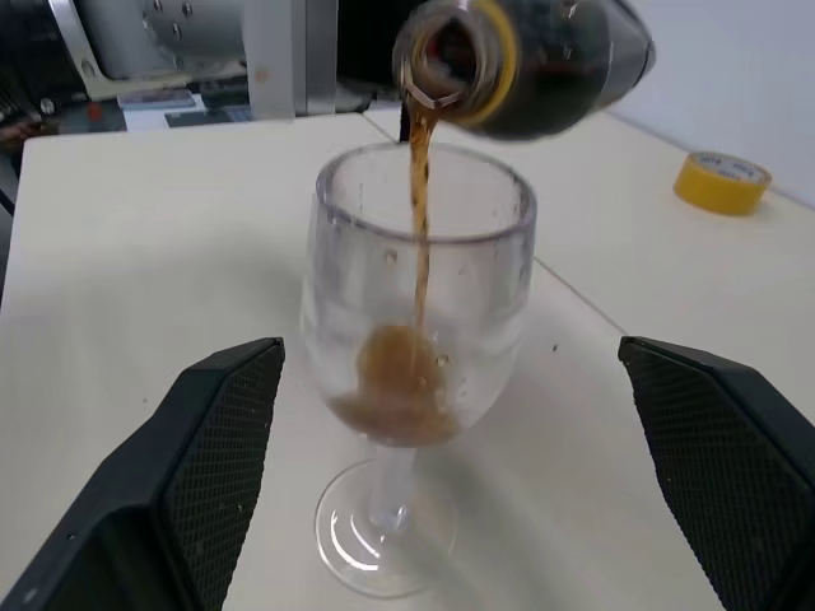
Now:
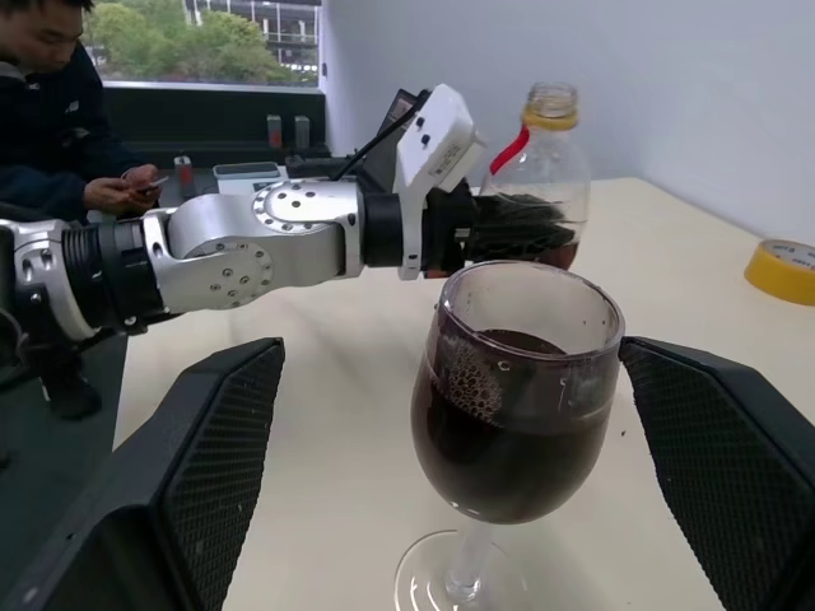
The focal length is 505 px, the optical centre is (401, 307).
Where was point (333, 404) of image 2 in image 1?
[247, 339]
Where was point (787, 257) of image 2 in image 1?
[714, 169]
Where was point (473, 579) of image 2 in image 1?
[397, 506]
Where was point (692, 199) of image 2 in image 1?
[625, 116]
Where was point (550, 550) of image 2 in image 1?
[479, 470]
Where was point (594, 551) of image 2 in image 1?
[522, 467]
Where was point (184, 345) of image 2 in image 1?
[76, 288]
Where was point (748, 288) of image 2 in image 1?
[677, 202]
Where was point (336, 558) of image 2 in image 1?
hidden
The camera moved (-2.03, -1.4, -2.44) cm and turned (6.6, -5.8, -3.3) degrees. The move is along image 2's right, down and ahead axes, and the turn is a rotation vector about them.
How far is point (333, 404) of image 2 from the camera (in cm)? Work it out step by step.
In image 1: (247, 339)
Lens distortion: small
Corrected for the turn = (247, 339) rotated by (-6.6, 5.8, 3.3) degrees = (297, 389)
Parallax in x = 297 - 333 = -36 px
Pixels from centre = 297 - 401 = -104 px
Depth = (focal length · move right - pixels from centre · move ahead) / parallax = (505 · (-2.03) - (-104) · (-2.44)) / (-36) = (-1025.15 - 253.76) / (-36) = -1278.91 / (-36) = 35.5 cm
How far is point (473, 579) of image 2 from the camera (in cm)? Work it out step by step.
In image 1: (397, 506)
Lens distortion: small
Corrected for the turn = (397, 506) rotated by (-6.6, 5.8, 3.3) degrees = (436, 578)
Parallax in x = 436 - 473 = -37 px
Pixels from centre = 436 - 401 = 35 px
Depth = (focal length · move right - pixels from centre · move ahead) / parallax = (505 · (-2.03) - 35 · (-2.44)) / (-37) = (-1025.15 - (-85.4)) / (-37) = -939.75 / (-37) = 25.4 cm
